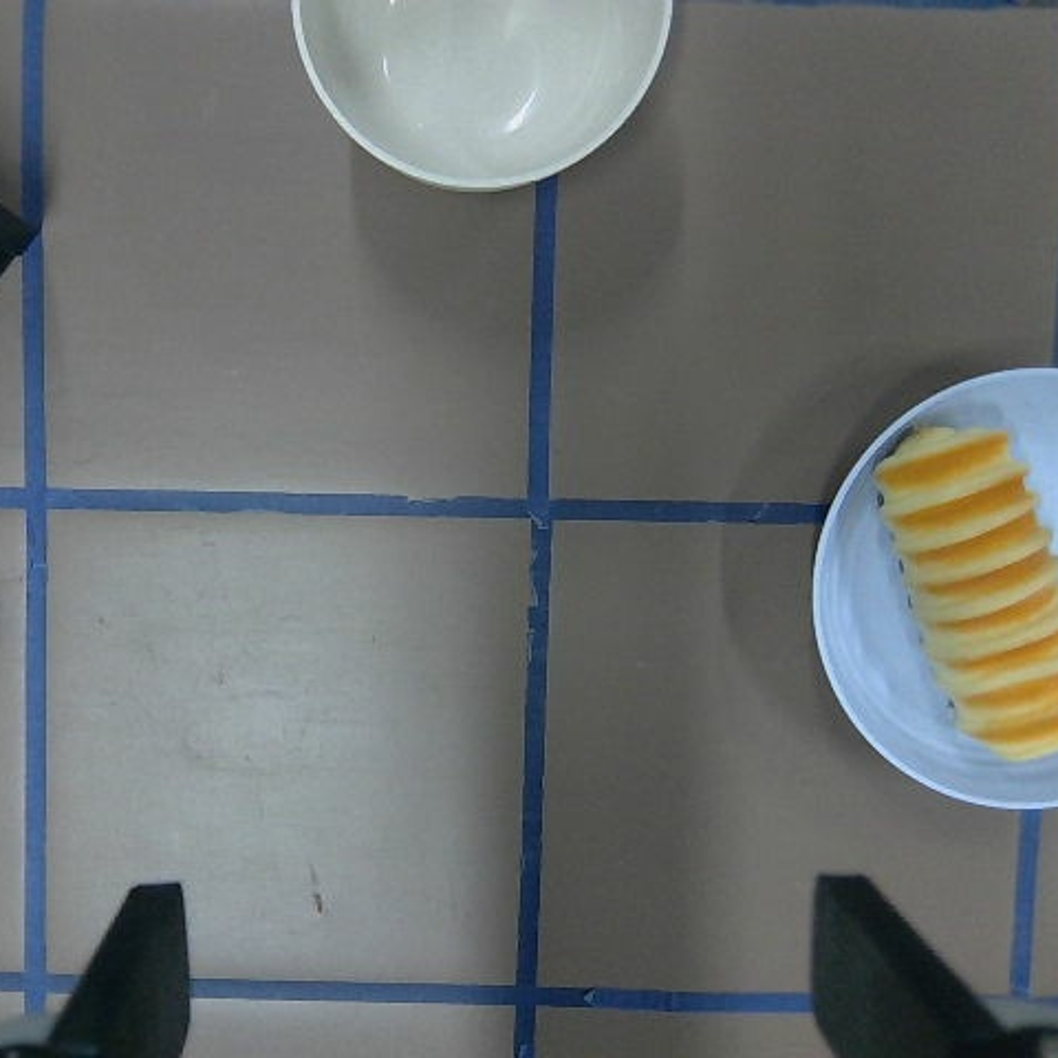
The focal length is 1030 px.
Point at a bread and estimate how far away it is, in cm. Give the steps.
Position in the image: (1008, 640)
Edges: (937, 428), (1046, 754)
Apparent span = sqrt((1046 - 937)^2 + (754 - 428)^2) = 344 px
Actual span: about 15.7 cm
Depth = focal length * actual span / apparent span = 1030 * 15.7 / 344 = 47.0 cm
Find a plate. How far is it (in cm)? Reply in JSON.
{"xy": [1056, 413], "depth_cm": 47.4}
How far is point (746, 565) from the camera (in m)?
0.49
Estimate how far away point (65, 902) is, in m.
0.50
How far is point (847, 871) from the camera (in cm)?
50.4
